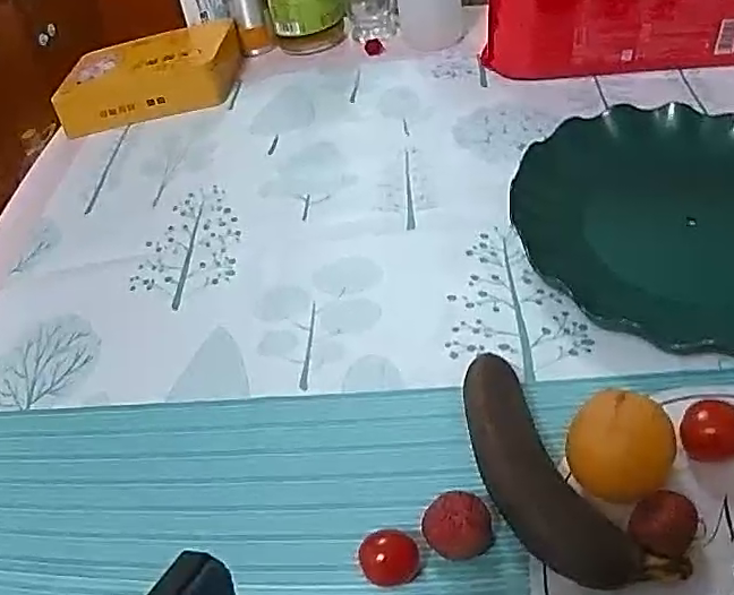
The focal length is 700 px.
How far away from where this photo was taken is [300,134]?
1.904 feet

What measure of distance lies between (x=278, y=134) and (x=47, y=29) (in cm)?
159.4

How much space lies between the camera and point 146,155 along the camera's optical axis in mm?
605

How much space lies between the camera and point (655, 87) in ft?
1.838

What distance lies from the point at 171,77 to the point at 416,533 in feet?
1.604

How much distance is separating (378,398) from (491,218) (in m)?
0.159

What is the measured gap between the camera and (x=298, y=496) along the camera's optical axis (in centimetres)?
34.9

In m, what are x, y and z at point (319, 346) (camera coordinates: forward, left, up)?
(0.414, 0.028, -0.029)

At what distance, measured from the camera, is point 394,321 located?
1.372 ft

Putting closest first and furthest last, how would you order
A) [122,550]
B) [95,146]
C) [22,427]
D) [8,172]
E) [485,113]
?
[122,550]
[22,427]
[485,113]
[95,146]
[8,172]

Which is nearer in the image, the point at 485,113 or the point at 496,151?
the point at 496,151

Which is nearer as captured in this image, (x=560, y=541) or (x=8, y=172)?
(x=560, y=541)

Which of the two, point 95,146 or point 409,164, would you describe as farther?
point 95,146

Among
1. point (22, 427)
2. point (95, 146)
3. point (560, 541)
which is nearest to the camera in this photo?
point (560, 541)

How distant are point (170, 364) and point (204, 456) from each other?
7.5 centimetres

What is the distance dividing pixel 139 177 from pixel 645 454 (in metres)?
0.475

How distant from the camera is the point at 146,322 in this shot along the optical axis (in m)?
0.457

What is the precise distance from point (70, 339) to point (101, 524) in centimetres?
15.2

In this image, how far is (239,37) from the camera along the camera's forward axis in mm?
692

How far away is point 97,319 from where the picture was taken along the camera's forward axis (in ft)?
1.542

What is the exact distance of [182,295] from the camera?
469 mm

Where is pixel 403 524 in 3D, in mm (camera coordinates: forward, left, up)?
(328, -16, -110)

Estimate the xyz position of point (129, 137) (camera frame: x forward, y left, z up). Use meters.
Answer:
(0.637, 0.234, 0.155)
